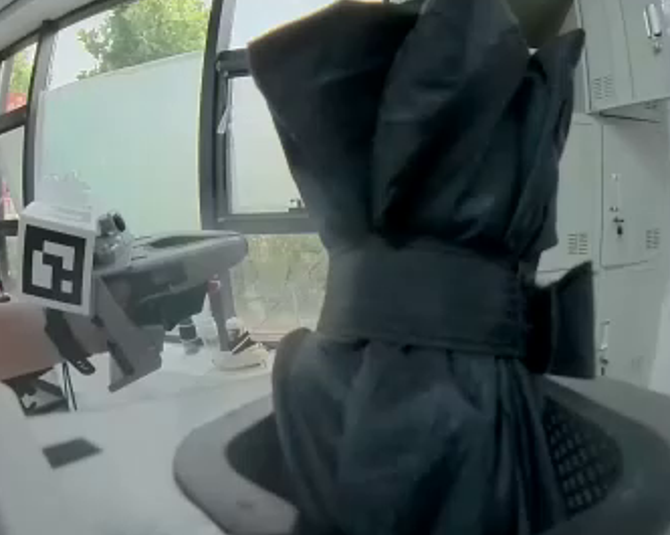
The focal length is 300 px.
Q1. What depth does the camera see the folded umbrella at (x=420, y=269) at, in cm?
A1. 7.8 cm

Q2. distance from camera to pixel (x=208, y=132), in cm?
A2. 148.1 cm

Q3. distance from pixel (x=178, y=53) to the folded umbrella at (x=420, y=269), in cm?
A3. 206.7 cm

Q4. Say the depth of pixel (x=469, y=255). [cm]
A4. 7.5 cm

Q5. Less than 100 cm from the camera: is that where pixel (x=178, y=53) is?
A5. No

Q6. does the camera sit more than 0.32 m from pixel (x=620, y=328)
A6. Yes

